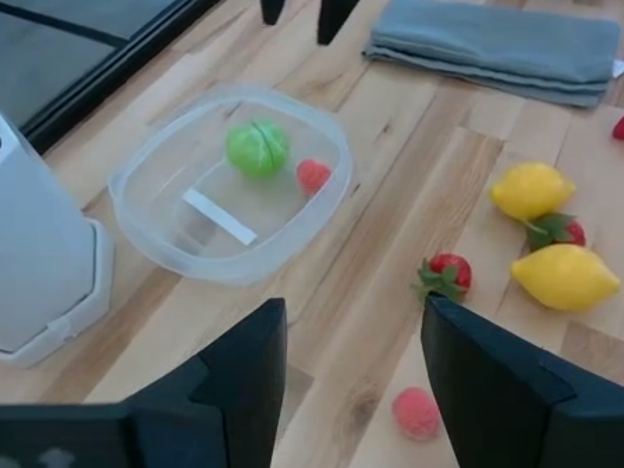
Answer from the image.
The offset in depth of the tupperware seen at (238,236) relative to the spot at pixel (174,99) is -12.0 cm.
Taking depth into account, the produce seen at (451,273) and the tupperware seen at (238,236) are 16.7 cm apart.
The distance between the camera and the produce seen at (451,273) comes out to 29.6 cm.
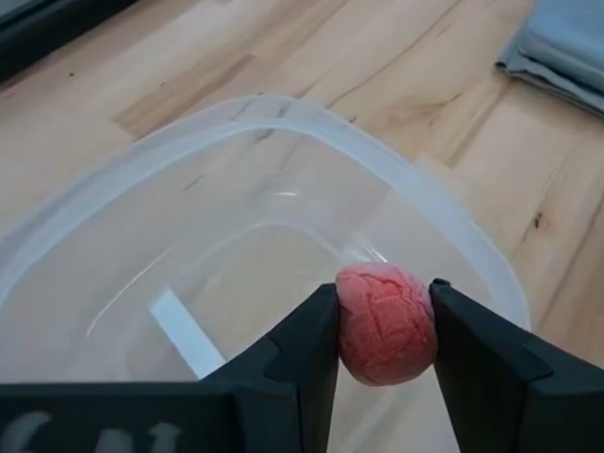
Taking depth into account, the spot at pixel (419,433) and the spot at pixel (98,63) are 27.8 cm apart.
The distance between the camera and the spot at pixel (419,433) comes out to 15.9 cm.
